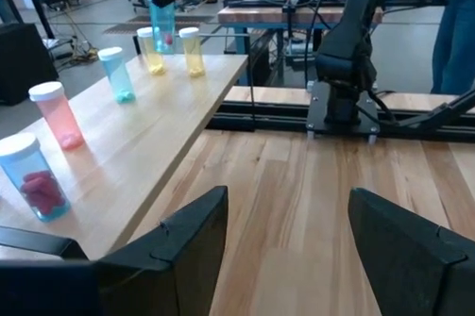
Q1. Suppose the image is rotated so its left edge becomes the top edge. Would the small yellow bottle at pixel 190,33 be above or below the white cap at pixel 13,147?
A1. Below

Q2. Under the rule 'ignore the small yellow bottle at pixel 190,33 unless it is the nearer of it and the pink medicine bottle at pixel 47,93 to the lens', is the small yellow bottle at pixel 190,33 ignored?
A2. Yes

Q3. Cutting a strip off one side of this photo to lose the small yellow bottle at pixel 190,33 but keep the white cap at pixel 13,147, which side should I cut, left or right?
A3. Right

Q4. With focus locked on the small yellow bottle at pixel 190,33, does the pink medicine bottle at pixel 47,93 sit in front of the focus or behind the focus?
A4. In front of the focus

